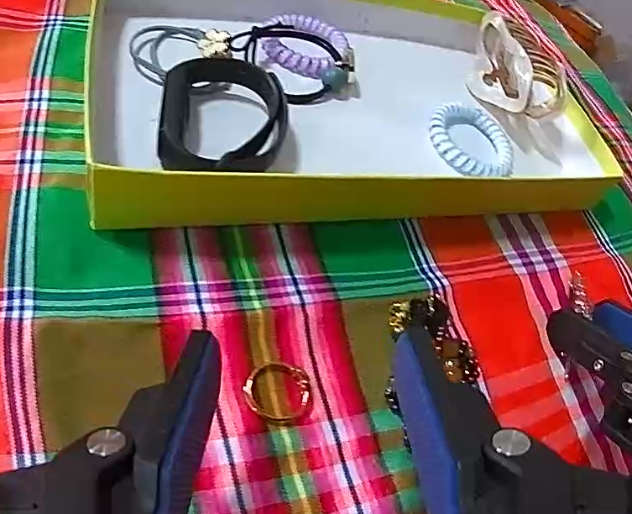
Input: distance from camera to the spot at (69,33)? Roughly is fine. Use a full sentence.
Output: The picture puts the spot at (69,33) at a depth of 0.22 meters.
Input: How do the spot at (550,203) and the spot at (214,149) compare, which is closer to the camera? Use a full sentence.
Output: From the camera's viewpoint, the closer of the spot at (550,203) and the spot at (214,149) is the spot at (214,149).
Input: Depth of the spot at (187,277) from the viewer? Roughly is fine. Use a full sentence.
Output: The picture puts the spot at (187,277) at a depth of 0.18 meters.
